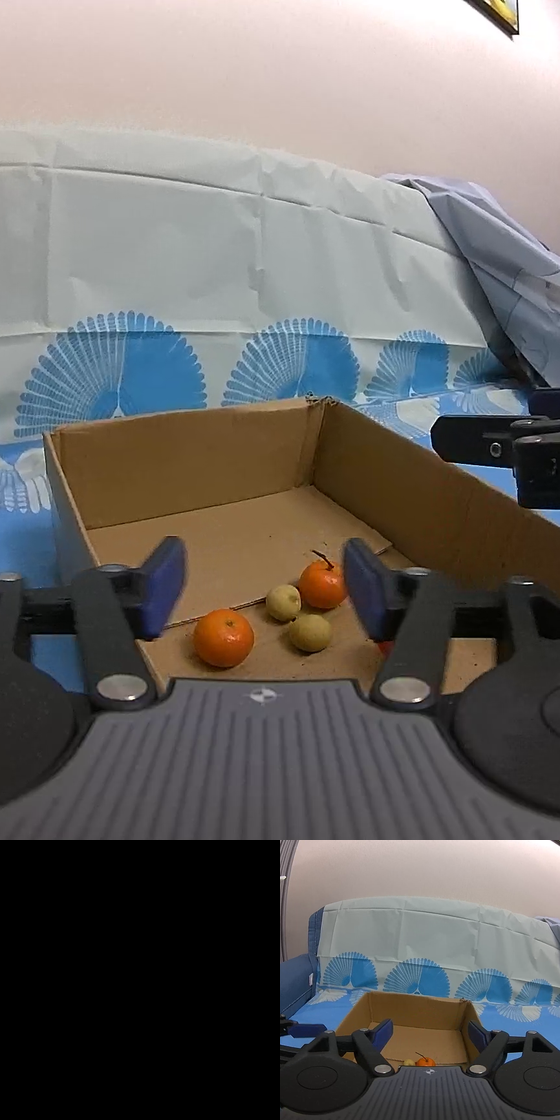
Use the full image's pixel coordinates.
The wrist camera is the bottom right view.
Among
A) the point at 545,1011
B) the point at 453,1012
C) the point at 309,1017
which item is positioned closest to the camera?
the point at 453,1012

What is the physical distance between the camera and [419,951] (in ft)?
2.167

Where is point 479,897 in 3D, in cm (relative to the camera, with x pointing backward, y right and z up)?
(-73.8, 30.9, 44.2)

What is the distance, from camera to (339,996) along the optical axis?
0.661m

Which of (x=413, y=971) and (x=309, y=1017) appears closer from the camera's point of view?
(x=309, y=1017)

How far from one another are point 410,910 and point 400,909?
1.76 inches

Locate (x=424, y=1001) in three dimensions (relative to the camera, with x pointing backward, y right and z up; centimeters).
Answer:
(-43.2, 1.2, -5.7)

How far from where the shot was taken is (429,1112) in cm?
3.5

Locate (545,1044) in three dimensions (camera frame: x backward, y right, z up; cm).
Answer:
(-6.3, 6.8, -3.5)

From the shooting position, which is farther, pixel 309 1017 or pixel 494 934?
pixel 494 934

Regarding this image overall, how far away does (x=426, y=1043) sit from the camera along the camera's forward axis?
402mm

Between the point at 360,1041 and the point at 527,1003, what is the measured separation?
2.745 ft

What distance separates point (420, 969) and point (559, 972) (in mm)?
764

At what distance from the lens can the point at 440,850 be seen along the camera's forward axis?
26.30 inches

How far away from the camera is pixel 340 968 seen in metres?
0.665

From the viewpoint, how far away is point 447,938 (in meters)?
0.653

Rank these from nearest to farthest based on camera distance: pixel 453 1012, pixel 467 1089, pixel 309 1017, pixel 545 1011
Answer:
pixel 467 1089 → pixel 453 1012 → pixel 309 1017 → pixel 545 1011

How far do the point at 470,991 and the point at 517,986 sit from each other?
246mm

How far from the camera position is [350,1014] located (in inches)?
12.95

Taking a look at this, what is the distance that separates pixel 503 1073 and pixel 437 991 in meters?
0.639

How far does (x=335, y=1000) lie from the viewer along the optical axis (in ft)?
2.023

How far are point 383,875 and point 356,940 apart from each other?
0.406 meters
